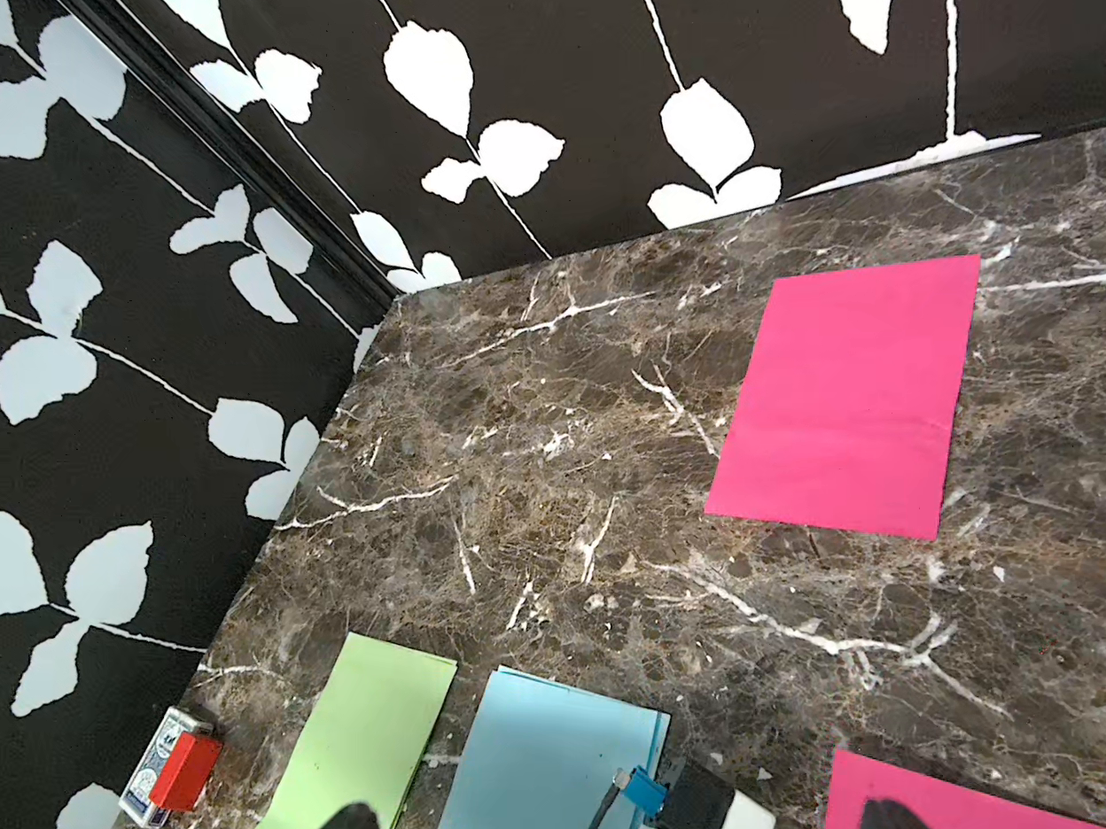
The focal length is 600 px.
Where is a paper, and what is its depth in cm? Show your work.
Position in the image: (836, 453)
Edges: (748, 370), (955, 403)
Size in pixels = sqrt((955 - 748)^2 + (403 - 370)^2) = 210 px
Physical size: about 14.6 cm
Depth = focal length * physical size / size in pixels = 600 * 14.6 / 210 = 41.7 cm
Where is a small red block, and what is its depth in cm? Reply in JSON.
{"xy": [186, 774], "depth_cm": 54.6}
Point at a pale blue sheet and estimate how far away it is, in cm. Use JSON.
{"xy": [552, 738], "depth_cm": 40.6}
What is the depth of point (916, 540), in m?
0.352
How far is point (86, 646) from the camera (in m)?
0.617
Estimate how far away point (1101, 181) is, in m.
0.401
